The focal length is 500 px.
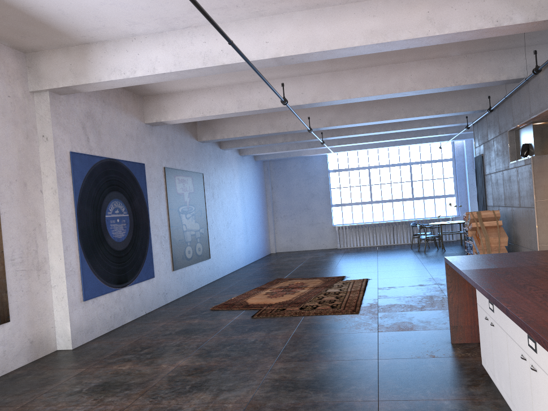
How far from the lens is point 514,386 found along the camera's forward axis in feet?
10.7

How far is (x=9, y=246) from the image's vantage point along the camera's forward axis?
6.15 m

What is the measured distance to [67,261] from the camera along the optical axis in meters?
6.84

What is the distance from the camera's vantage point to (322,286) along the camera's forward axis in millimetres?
9916

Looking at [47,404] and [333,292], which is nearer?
[47,404]

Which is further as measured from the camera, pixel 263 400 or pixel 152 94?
pixel 152 94

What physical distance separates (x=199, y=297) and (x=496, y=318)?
7286 millimetres

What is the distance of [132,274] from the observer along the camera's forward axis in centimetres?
853

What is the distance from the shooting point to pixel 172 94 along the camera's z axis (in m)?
9.42

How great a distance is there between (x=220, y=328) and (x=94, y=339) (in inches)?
71.1

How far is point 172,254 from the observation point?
10192 millimetres

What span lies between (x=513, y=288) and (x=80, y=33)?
5549mm

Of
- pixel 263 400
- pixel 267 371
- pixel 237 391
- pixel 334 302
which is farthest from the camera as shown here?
pixel 334 302

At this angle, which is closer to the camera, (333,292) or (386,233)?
(333,292)

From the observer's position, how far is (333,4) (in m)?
5.87

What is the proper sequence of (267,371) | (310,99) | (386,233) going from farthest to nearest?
(386,233) > (310,99) > (267,371)

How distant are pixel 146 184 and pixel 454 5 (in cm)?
607

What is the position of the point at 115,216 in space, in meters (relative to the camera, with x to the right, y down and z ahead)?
(-2.56, 0.18, 8.15)

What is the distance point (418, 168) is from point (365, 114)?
25.4 feet

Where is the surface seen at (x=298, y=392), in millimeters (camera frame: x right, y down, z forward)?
(218, 1664, 4406)

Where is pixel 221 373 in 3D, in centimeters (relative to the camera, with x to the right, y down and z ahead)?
(-54, 174, 513)

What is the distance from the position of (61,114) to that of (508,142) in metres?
7.43

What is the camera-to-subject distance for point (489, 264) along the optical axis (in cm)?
462
